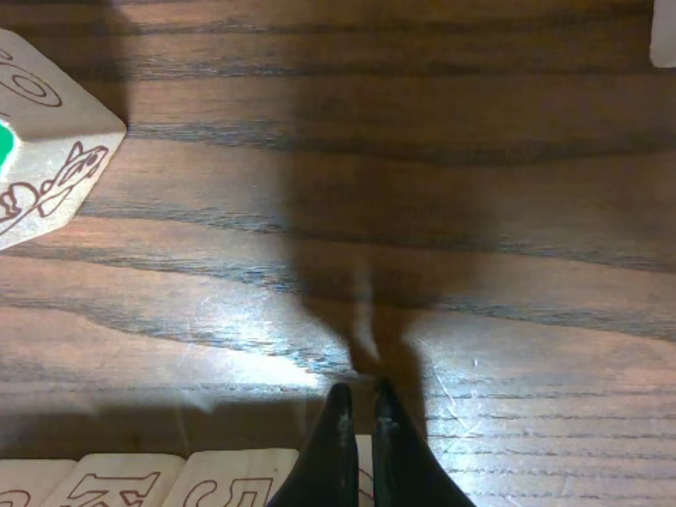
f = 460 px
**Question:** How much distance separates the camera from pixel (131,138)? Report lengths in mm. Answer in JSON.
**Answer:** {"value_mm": 96}

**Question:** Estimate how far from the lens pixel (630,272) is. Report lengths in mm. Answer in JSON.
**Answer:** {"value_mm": 94}

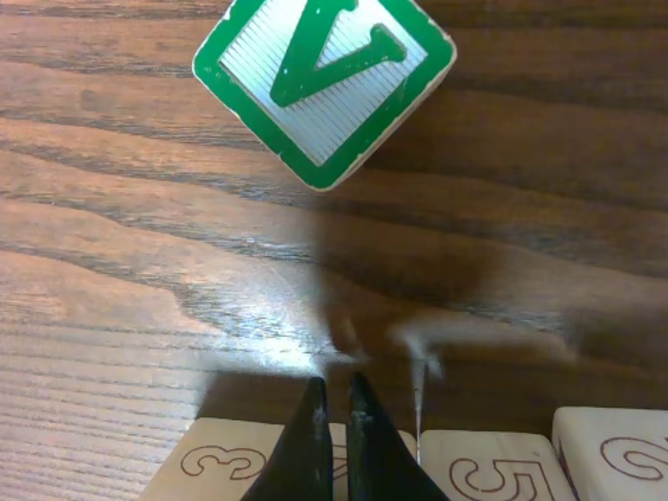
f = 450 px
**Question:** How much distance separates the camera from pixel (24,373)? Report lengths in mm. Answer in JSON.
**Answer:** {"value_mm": 129}

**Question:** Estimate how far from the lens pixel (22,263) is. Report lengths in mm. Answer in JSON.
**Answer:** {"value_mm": 120}

